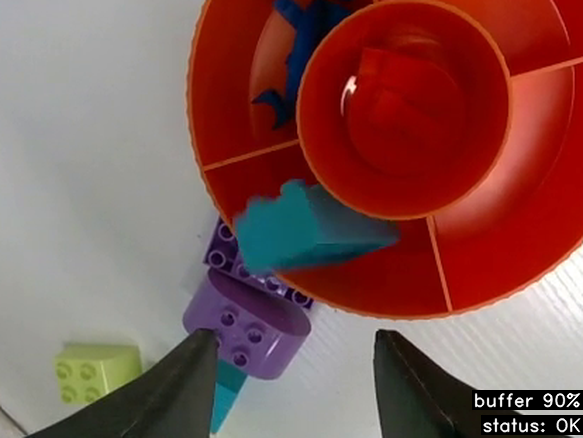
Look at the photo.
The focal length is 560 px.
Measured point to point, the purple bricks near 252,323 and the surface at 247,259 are 4 inches apart.
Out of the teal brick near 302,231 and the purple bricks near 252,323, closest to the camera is the teal brick.
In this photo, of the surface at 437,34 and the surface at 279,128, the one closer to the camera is the surface at 437,34.
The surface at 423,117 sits 8 inches from the camera.
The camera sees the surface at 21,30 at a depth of 12 inches.
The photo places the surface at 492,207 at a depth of 9 inches.
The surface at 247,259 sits 8 inches from the camera.
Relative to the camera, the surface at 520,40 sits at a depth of 9 inches.
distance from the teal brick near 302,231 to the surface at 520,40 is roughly 5 inches
